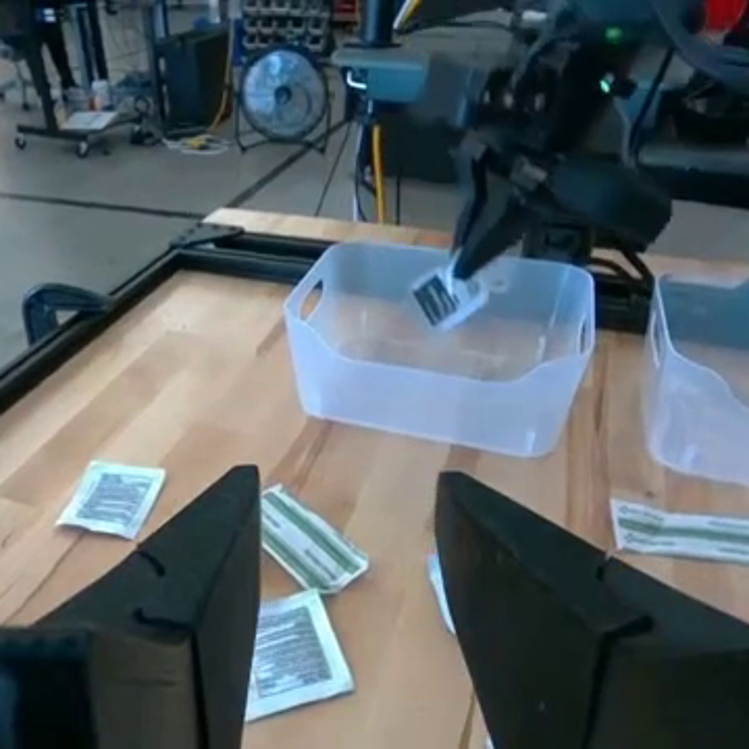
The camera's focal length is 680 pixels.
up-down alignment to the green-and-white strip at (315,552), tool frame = Down by 16 cm.
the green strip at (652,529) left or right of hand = Right.
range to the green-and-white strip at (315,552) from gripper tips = 28 cm.
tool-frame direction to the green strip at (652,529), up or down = Down.
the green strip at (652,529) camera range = 38 cm.
